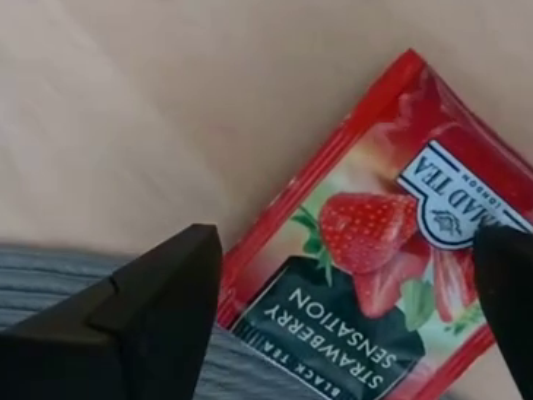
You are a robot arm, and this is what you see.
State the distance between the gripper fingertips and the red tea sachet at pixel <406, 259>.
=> Approximately 0.016 m.
